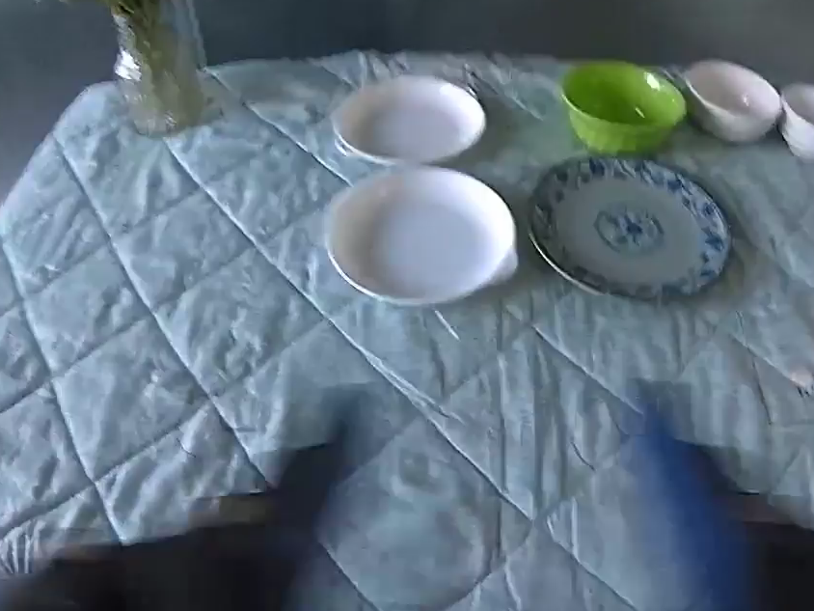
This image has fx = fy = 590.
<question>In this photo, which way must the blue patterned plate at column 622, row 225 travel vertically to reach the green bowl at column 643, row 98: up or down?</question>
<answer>up</answer>
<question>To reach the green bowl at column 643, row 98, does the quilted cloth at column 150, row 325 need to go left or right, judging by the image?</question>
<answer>right</answer>
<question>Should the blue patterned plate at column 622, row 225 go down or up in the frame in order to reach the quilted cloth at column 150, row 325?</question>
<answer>down</answer>
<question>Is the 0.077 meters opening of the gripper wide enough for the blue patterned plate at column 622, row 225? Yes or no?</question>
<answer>no</answer>
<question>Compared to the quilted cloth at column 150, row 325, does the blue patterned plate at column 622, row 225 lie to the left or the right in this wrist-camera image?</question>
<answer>right</answer>
